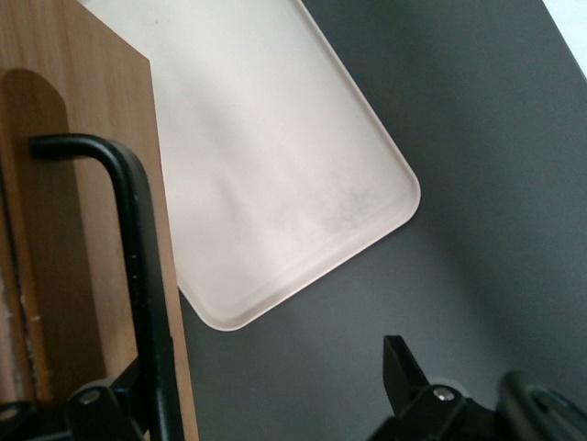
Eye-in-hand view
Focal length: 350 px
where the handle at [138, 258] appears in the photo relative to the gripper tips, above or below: Above.
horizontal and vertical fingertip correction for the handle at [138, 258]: Left 0.038 m; up 0.048 m.
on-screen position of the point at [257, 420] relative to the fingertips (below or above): Below.
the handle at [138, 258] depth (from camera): 0.107 m.
